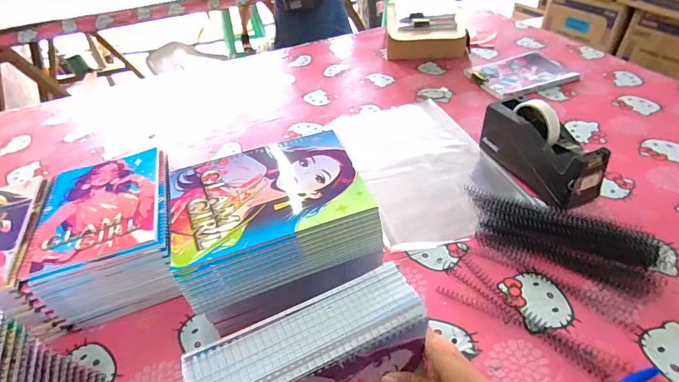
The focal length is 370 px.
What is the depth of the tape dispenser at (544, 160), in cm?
60.5
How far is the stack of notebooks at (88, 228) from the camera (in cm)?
52.1
